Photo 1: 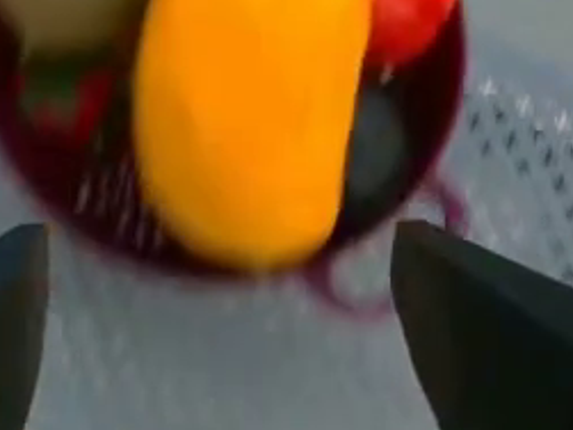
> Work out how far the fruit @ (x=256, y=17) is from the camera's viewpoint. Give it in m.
0.16 m.
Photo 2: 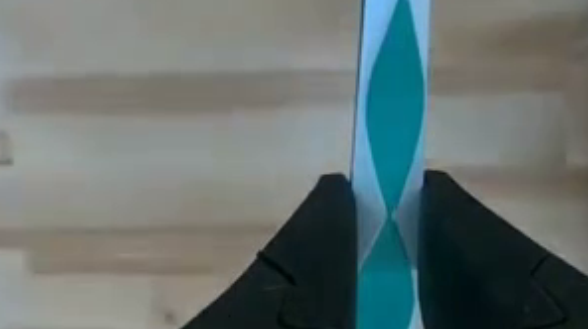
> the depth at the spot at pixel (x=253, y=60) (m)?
0.28 m.
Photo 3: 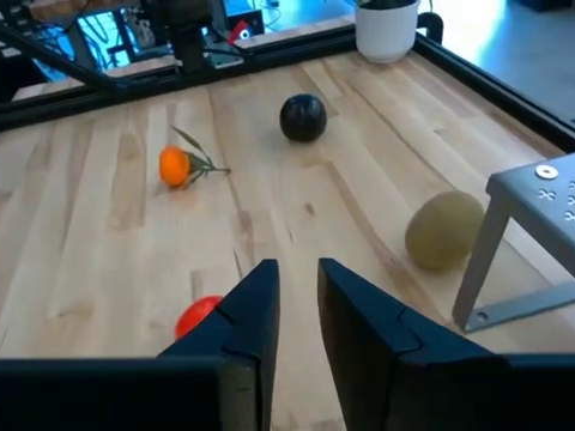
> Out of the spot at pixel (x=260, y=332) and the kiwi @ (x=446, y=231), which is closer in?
The spot at pixel (x=260, y=332).
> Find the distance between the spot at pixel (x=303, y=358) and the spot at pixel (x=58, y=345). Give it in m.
0.20 m.
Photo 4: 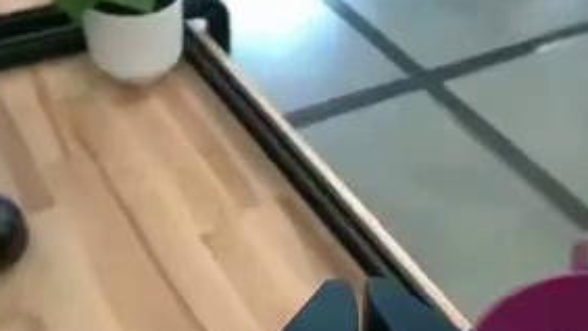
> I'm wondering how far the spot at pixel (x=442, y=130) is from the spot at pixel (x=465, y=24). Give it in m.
0.65 m.
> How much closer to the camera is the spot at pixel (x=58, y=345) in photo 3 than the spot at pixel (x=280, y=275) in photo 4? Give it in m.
0.21 m.
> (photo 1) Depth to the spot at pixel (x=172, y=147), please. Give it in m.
0.17 m.
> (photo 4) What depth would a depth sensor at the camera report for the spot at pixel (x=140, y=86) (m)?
0.68 m.
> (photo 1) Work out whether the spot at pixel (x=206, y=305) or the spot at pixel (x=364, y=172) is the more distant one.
The spot at pixel (x=206, y=305).
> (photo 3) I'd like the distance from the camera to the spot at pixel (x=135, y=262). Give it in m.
0.37 m.
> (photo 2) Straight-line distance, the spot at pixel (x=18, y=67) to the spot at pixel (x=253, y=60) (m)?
0.11 m.
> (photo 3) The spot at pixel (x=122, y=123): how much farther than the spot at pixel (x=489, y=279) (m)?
0.27 m.
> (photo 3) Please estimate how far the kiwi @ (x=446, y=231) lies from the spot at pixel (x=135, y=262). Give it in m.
0.28 m.
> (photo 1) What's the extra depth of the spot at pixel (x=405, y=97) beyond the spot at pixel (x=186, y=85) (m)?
0.07 m.
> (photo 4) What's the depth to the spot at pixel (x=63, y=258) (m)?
0.52 m.
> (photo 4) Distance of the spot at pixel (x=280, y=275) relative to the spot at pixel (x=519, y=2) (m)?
2.42 m.
